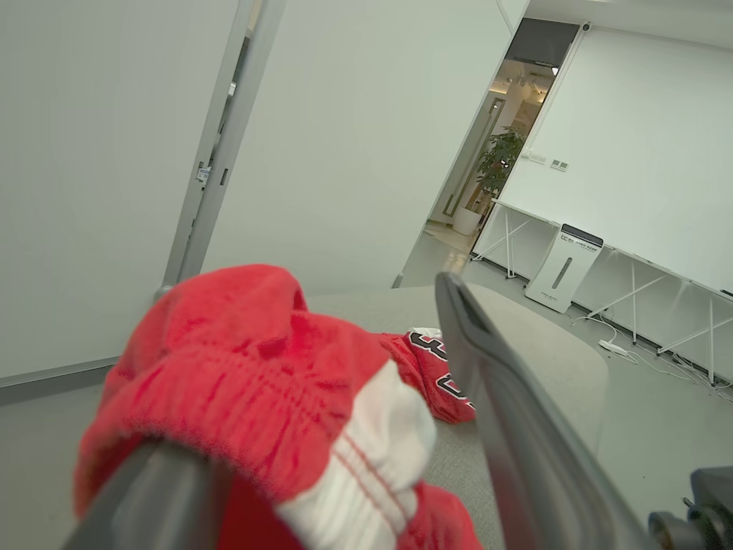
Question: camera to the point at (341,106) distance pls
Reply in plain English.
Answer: 0.84m, roughly.

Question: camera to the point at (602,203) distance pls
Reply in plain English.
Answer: 3.22m, roughly.

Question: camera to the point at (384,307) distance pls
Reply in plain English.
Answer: 0.72m, roughly.

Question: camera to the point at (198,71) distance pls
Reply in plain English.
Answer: 0.57m, roughly.

